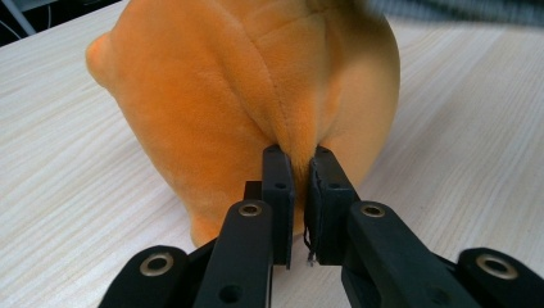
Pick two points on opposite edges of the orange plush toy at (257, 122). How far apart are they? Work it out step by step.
Actual size ≈ 11.4 cm
Endpoints: (128, 122), (390, 122)
Size in the image = 390 - 128 = 262 px
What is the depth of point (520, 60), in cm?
22.7
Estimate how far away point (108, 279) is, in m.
0.14
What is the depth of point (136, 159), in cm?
18.7
